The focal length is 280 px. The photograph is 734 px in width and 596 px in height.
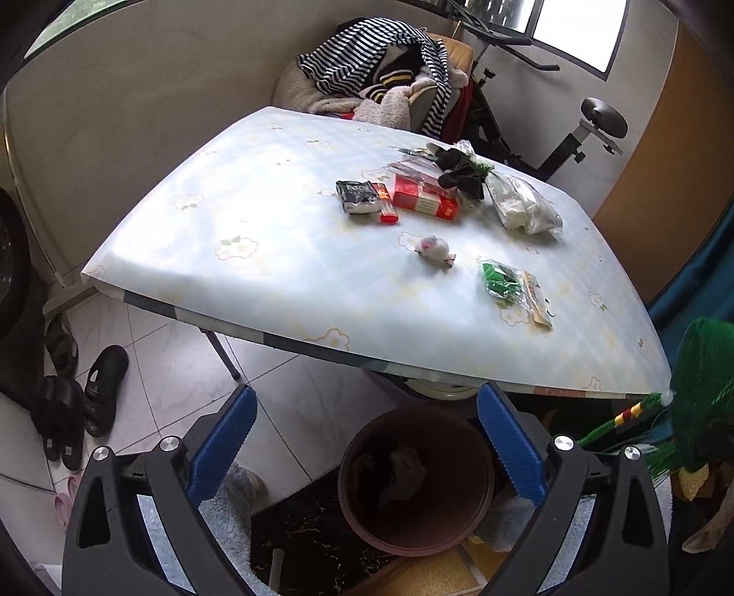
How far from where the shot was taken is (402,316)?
9.97 inches

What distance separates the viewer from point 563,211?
49.8 cm

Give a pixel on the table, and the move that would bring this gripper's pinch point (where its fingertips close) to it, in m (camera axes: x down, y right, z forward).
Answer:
(257, 193), offset (-0.181, -0.141, 0.201)

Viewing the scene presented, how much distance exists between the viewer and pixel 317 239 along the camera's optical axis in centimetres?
29.4

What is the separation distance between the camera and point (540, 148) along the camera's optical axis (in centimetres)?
100.3

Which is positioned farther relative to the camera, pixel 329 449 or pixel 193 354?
pixel 193 354

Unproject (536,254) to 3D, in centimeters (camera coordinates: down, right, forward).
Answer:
(-7.5, 25.4, 35.8)

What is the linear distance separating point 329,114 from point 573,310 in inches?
33.94

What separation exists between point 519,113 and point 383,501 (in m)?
1.610

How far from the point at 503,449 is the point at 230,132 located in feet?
2.058

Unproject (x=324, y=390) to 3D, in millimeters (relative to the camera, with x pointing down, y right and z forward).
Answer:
(219, -105, 695)

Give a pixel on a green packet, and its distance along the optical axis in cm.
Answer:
(509,287), 27.4 cm

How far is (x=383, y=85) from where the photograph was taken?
680 millimetres

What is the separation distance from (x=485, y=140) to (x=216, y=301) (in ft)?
4.091

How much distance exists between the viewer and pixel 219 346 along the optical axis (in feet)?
1.763

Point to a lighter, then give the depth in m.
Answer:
(386, 206), 0.337 m

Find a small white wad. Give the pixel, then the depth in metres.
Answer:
[431, 248], 0.286 metres

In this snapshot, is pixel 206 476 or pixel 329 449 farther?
pixel 329 449

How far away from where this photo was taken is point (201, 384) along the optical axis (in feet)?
2.083

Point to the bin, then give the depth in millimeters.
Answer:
(415,481), 535 millimeters

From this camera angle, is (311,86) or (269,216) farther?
(311,86)

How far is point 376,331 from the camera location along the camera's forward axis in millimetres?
243

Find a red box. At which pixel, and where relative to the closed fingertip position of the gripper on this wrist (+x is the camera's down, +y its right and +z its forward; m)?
[426,199], offset (-0.171, 0.080, 0.211)
